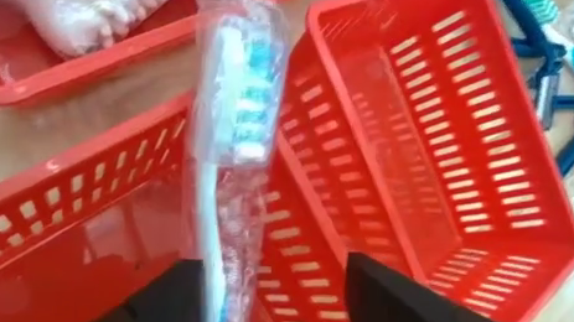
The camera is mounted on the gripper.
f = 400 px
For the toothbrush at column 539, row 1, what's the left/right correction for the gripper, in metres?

0.216m to the right, roughly.

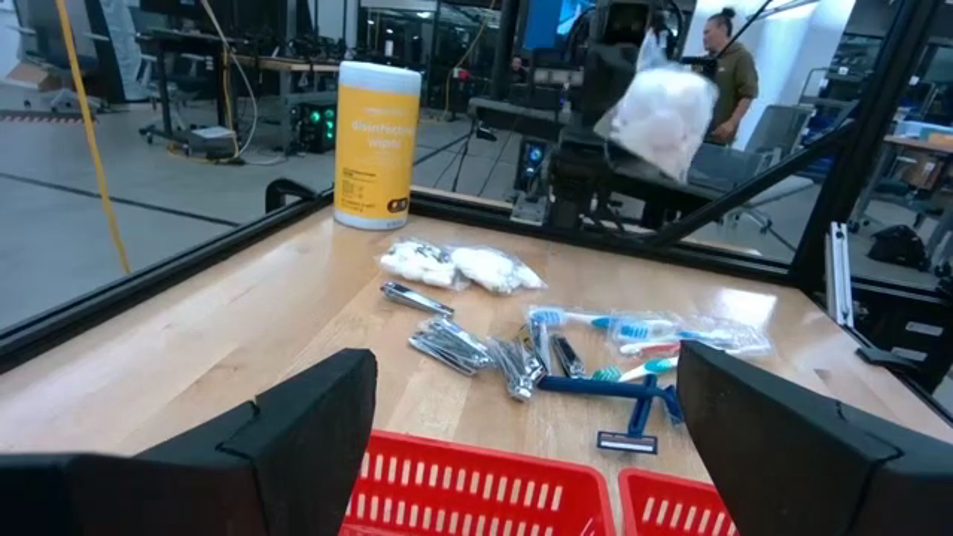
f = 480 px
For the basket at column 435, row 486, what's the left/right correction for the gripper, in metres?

0.034m to the left, roughly.

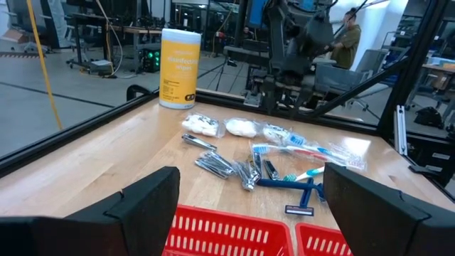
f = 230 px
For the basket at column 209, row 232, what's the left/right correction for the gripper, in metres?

0.032m to the left, roughly.

